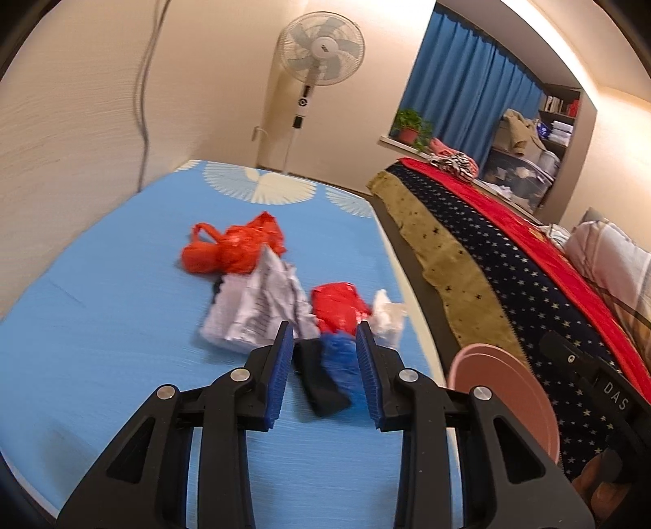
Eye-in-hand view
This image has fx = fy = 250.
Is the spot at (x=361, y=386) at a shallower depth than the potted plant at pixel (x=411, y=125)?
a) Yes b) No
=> a) Yes
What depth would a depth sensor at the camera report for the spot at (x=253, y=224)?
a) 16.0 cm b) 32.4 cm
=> b) 32.4 cm
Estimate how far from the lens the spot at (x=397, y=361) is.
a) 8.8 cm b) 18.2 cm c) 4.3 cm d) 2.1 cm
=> a) 8.8 cm
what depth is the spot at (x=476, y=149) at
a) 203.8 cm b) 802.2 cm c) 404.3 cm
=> a) 203.8 cm
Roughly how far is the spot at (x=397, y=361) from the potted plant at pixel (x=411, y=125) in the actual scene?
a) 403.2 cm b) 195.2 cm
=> b) 195.2 cm
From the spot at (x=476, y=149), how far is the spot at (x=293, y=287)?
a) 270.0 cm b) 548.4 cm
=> a) 270.0 cm
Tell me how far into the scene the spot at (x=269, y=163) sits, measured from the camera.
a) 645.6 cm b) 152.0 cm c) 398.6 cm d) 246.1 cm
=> b) 152.0 cm
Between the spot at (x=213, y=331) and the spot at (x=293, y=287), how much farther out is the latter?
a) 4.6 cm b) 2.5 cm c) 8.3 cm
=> a) 4.6 cm
